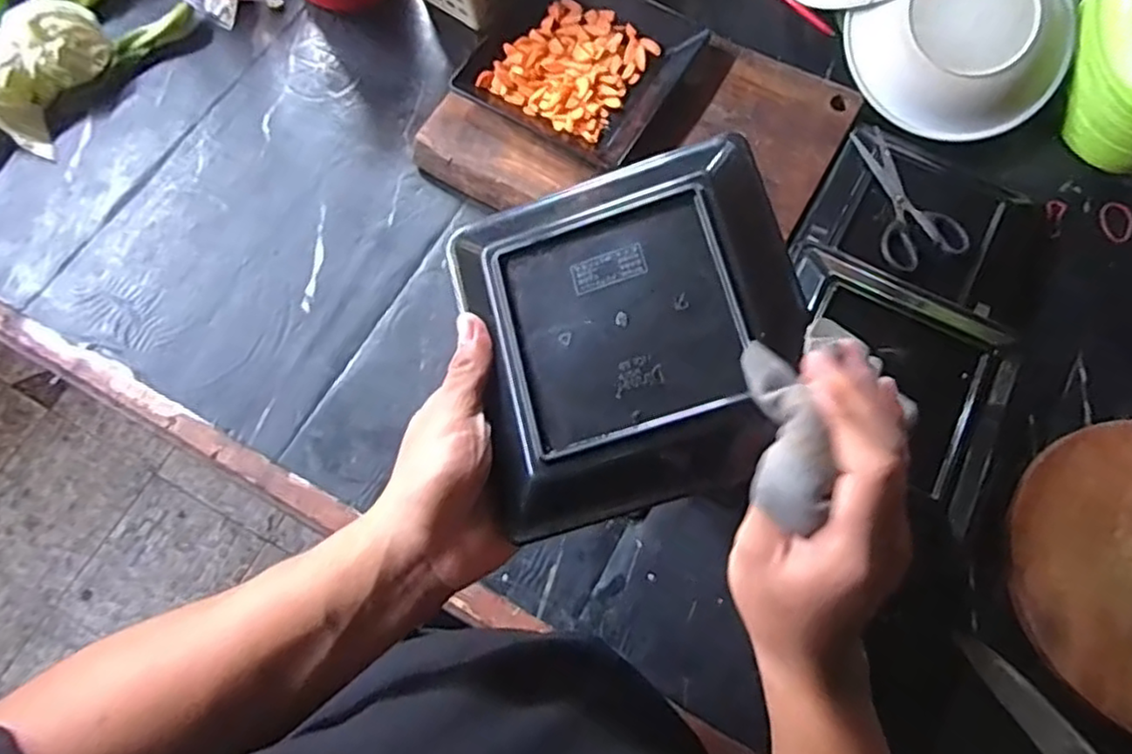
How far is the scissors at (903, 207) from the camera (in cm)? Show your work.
Edge pixels: (854, 129), (962, 255)
Physical size across the view ≈ 15.6 cm
Size in the image = sqrt((962 - 854)^2 + (255 - 129)^2) = 166 px
Focal length ≈ 690 px
Distance = focal length * physical size / size in the image = 690 * 15.6 / 166 = 64.8 cm
